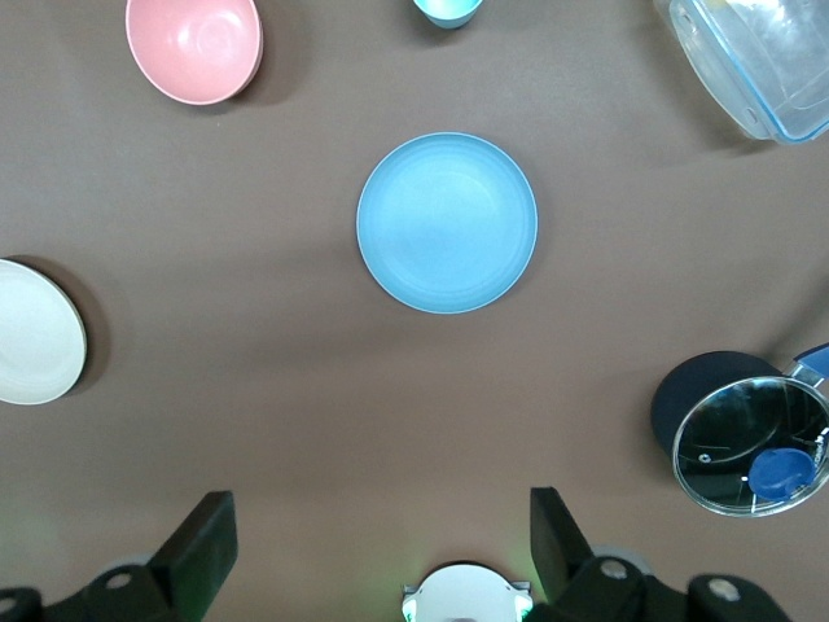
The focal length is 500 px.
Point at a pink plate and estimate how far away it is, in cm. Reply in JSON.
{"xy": [197, 48], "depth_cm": 53.1}
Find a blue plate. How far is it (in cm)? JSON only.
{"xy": [447, 217], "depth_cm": 56.4}
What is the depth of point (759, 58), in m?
0.43
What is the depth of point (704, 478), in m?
0.55
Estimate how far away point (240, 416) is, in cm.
66.4
